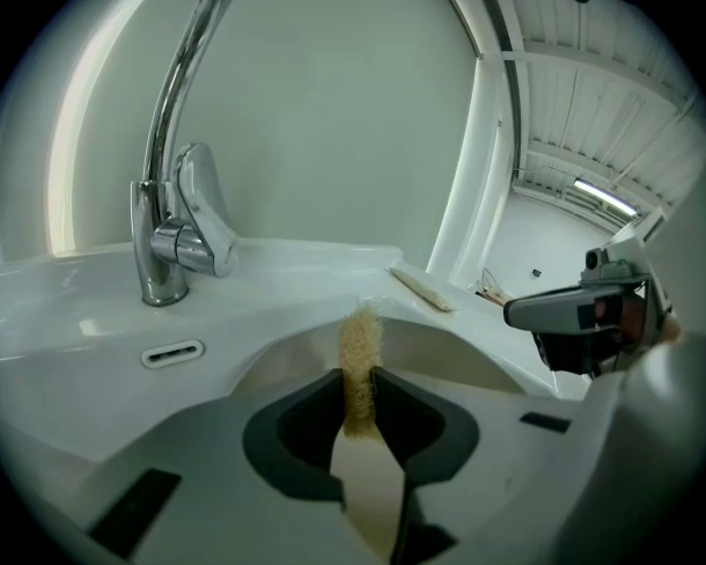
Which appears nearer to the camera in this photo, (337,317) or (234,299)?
(234,299)

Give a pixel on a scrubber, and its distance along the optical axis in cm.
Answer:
[359, 344], 10.8 cm

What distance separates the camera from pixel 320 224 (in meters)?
0.436

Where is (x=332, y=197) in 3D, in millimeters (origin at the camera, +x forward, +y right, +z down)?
(429, -53, -223)

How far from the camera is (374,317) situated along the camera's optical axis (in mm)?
117

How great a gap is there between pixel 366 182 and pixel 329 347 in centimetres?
47.9

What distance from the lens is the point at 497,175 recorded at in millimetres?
1557

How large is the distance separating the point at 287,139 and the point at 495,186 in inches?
97.32

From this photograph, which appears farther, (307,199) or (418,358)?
(307,199)

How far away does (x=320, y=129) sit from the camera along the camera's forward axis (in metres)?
0.318

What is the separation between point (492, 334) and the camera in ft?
0.807

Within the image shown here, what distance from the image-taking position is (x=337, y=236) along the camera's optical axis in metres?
0.497

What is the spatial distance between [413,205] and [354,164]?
41.6cm

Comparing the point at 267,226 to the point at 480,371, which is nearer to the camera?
the point at 480,371

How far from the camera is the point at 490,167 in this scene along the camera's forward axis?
874 millimetres

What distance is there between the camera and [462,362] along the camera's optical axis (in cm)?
18.8

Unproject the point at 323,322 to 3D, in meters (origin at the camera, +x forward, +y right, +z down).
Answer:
(0.201, -0.035, 0.047)

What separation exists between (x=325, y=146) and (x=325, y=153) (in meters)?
0.017
